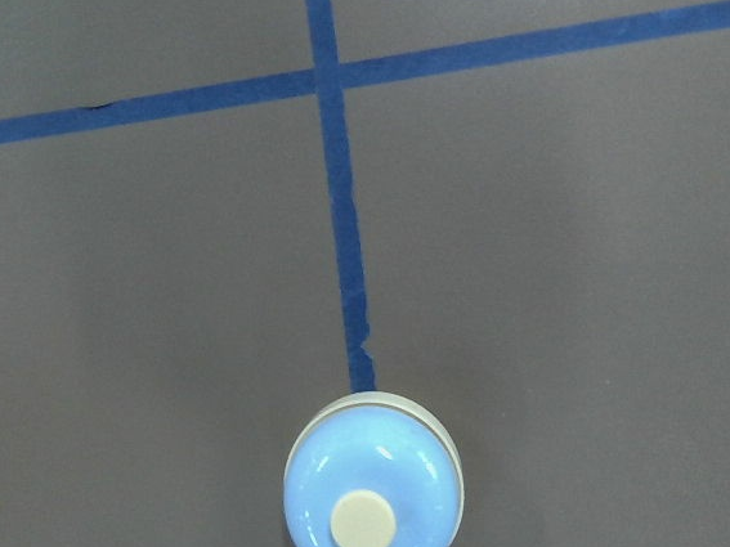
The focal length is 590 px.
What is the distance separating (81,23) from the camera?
24.2 centimetres

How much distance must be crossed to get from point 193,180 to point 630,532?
0.690 ft

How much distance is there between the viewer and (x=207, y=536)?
23.3 centimetres

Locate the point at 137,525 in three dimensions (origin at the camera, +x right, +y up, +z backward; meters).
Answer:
(-0.091, -0.101, -0.237)

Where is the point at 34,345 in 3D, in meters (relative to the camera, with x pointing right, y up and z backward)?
(-0.136, -0.030, -0.243)

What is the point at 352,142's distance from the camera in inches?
8.99

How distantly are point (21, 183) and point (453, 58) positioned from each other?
0.183 meters

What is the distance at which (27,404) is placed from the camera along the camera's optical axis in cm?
24.3

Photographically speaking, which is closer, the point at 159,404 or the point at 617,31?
the point at 617,31

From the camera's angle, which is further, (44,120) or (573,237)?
(44,120)

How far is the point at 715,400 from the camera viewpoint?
0.211 m

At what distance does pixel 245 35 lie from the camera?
23.3cm

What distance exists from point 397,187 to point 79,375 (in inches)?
5.87

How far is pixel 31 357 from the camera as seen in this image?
9.59 inches

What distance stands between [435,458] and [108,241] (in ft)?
0.507

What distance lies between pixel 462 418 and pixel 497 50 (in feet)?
0.452

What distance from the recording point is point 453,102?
0.224 m

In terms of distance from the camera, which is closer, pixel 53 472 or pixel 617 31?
pixel 617 31

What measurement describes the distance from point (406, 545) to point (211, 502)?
90 millimetres

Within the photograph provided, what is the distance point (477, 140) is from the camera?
0.222 metres

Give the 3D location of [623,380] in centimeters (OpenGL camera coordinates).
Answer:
(9.4, -3.9, -21.5)
